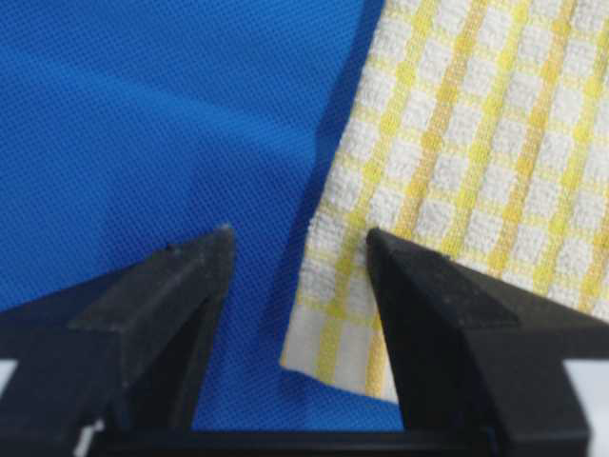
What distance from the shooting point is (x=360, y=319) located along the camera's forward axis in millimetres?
152

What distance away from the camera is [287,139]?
158mm

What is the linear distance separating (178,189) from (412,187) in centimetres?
6.0

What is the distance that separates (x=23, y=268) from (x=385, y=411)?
10.2 centimetres

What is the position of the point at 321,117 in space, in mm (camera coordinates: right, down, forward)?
(7, -28, 158)

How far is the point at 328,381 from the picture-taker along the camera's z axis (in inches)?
5.96

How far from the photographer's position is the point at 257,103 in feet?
0.514

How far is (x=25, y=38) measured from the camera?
0.151 m

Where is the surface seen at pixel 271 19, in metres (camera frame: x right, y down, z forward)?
(-0.006, -0.053, 0.156)

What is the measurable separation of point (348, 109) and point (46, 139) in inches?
3.06

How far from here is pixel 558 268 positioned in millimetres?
157

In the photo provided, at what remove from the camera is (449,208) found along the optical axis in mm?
153

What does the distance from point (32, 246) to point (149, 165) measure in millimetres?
36

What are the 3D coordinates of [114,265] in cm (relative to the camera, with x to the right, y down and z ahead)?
(-4.6, 1.0, 15.6)

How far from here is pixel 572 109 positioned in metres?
0.157

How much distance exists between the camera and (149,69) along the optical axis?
6.06 inches

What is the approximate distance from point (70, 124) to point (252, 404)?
3.41 inches

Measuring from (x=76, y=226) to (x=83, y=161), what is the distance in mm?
17
